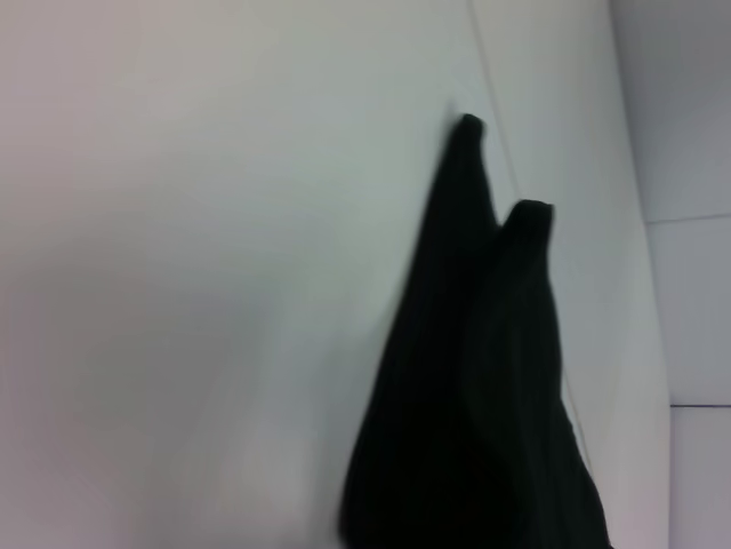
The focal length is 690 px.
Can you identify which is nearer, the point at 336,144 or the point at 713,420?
the point at 336,144

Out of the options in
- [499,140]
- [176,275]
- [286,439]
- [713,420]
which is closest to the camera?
[176,275]

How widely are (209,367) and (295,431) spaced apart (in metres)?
0.04

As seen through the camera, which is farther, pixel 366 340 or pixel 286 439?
pixel 366 340

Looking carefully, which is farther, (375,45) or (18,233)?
(375,45)

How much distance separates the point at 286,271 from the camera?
0.597 feet

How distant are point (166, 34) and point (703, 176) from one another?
0.95 m

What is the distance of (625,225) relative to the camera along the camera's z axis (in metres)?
0.83

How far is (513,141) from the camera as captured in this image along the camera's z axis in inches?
15.78

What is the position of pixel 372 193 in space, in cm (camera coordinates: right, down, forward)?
(0.5, -2.9, 23.2)

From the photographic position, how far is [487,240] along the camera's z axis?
31.1cm

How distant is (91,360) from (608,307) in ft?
2.01

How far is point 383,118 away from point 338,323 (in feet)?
0.27

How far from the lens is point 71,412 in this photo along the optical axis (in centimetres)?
12.0

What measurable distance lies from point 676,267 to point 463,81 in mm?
840

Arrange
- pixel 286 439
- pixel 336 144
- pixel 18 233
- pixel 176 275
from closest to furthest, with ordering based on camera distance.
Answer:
pixel 18 233 < pixel 176 275 < pixel 286 439 < pixel 336 144

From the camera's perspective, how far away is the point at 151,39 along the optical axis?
14.4 centimetres

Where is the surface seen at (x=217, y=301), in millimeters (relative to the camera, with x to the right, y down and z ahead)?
(-31, 5, 156)

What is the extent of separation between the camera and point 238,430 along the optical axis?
160 mm

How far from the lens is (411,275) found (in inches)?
10.12

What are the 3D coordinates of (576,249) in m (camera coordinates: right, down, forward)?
(0.171, -0.023, 0.549)

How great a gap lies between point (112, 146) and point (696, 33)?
88.5 cm

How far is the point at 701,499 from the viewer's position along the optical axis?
3.541 feet
